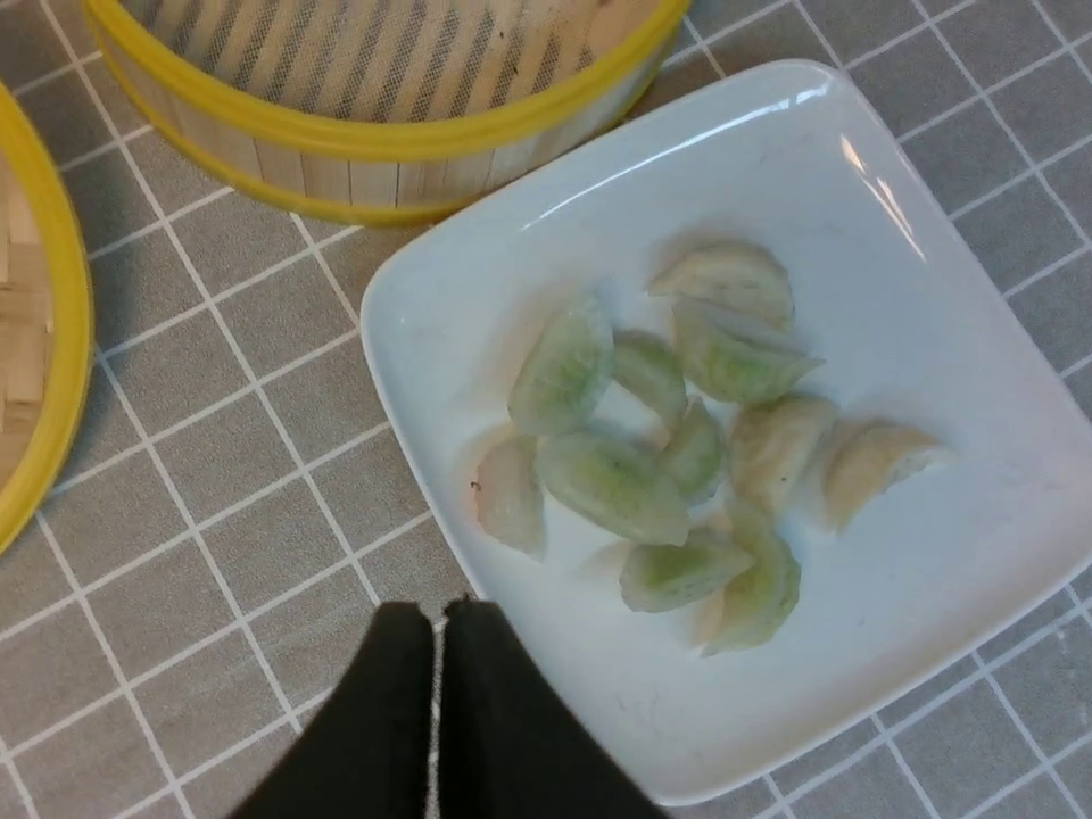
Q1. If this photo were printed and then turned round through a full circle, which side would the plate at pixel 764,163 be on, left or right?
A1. right

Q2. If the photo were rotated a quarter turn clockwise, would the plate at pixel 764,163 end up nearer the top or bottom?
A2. bottom

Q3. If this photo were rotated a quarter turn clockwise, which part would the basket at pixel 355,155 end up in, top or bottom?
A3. top

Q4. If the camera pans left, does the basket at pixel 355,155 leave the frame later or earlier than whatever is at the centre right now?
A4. later

